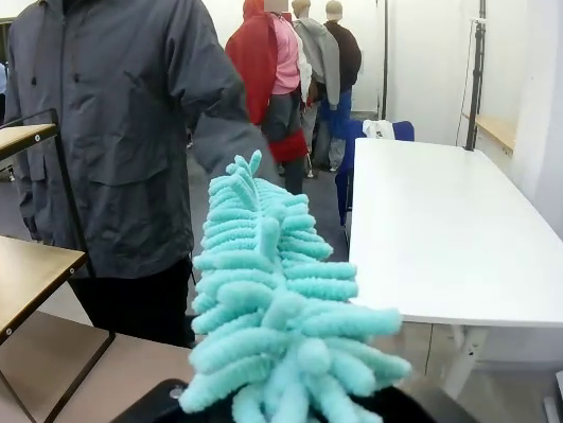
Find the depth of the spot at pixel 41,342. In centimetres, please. around 51.8 cm
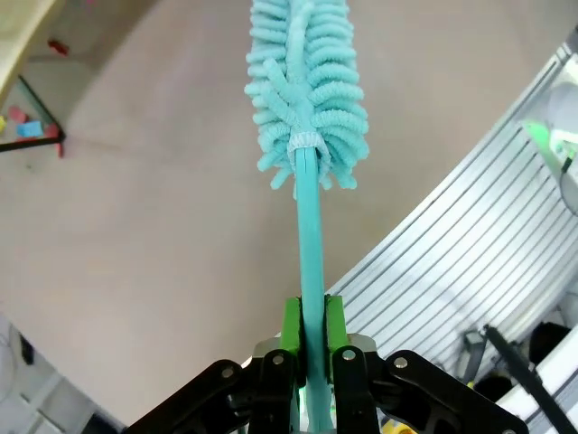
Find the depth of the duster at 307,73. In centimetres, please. around 13.9 cm
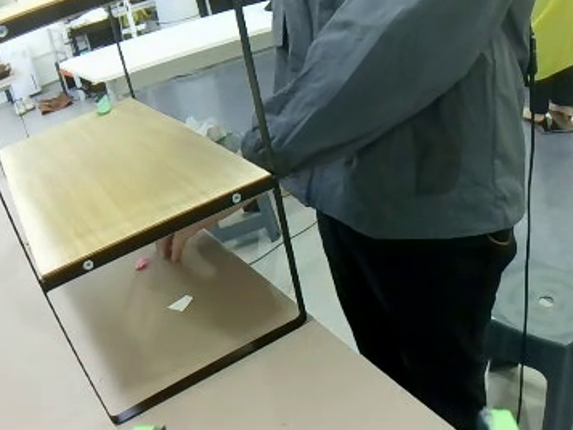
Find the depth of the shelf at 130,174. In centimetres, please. around 53.3 cm
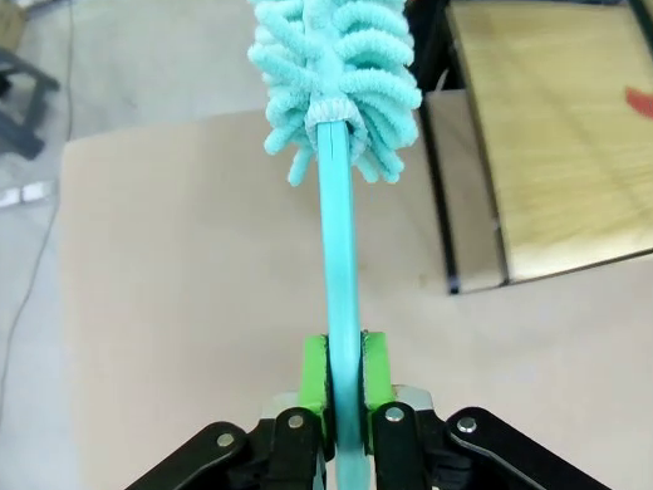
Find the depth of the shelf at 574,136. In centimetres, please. around 26.5 cm
